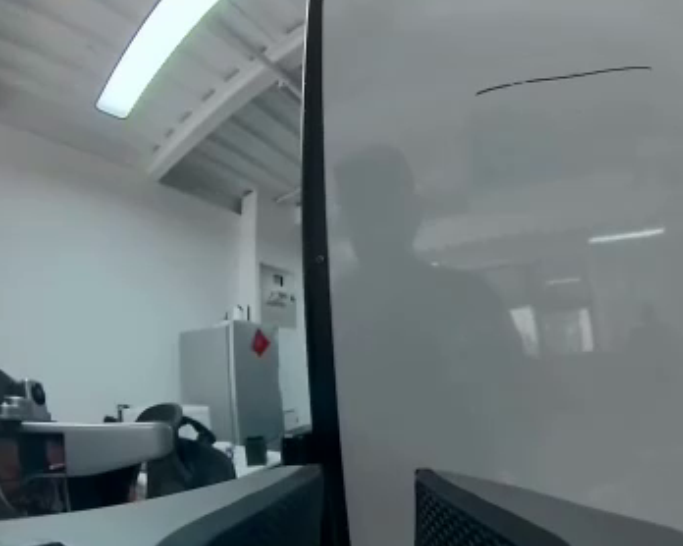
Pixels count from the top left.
Q: Is the spot at pixel x=595, y=389 further away from the camera than the spot at pixel x=403, y=189? Reply YES or NO.
A: NO
Q: need distance the spot at pixel x=605, y=87 to the spot at pixel x=246, y=444
Measure in centimeters.
A: approximately 164.2 centimetres
Q: Checking: how far is the spot at pixel x=605, y=87 from my camera right now in centimeters?
A: approximately 13.9 centimetres
Q: between the spot at pixel x=246, y=444 and the spot at pixel x=258, y=413 which is further from camera
A: the spot at pixel x=258, y=413
Q: Which sits in front relative to the camera, the spot at pixel x=499, y=109 or the spot at pixel x=629, y=372?
A: the spot at pixel x=629, y=372
Q: Give an estimate of the distance between the spot at pixel x=629, y=372 and the spot at pixel x=499, y=109. Measure in centimeters.
A: approximately 17.7 centimetres
Q: Tell me how far it is between the spot at pixel x=595, y=389 and the spot at pixel x=258, y=413. Measure in centimeters.
A: approximately 236.8 centimetres
